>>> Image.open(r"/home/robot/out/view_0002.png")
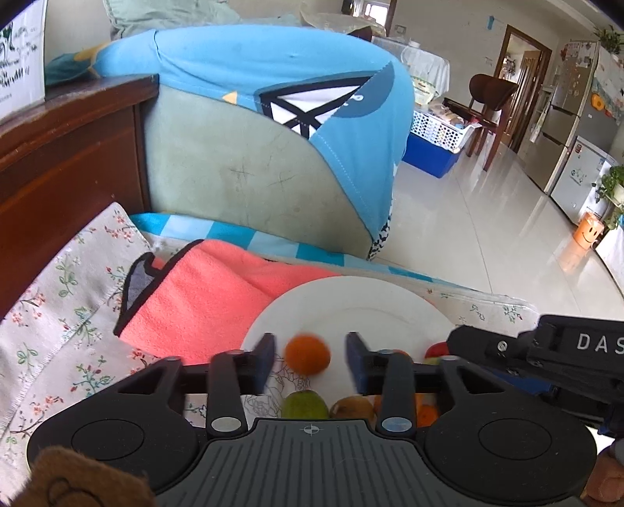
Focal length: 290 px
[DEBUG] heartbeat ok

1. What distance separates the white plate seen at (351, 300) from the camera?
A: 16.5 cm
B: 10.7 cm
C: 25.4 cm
C
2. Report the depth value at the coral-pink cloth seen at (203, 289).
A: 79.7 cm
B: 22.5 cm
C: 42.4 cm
B
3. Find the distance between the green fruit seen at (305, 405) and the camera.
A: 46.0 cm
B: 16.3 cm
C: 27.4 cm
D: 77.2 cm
B
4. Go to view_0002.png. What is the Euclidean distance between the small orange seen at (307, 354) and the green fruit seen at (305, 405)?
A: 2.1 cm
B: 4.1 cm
B
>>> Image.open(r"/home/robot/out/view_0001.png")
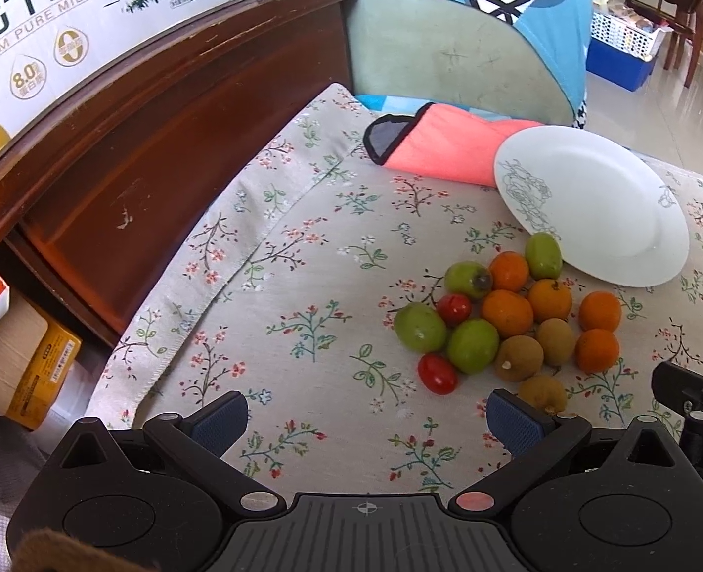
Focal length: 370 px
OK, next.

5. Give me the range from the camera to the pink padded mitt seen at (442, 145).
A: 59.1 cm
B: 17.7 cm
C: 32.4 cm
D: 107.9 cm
C
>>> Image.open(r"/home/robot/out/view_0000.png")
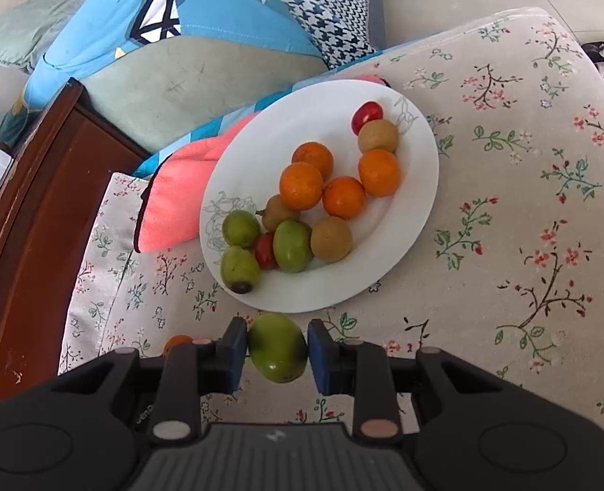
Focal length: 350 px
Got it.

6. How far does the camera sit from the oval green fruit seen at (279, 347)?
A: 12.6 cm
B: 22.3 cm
A
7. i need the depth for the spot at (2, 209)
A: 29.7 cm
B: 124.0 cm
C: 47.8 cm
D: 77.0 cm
A
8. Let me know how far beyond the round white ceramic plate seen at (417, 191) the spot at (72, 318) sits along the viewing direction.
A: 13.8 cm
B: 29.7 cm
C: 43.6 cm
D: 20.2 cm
A
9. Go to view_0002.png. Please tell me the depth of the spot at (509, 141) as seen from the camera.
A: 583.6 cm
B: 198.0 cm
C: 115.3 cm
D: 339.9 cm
D
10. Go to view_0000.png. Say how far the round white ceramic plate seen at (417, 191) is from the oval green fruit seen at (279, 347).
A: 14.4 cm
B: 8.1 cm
A
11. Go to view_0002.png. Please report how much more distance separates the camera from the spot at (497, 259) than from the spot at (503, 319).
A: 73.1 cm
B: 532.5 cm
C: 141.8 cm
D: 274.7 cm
A
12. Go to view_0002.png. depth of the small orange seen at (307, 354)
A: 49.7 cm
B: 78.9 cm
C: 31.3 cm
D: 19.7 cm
D
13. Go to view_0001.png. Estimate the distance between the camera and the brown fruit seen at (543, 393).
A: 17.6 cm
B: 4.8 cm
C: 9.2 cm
A
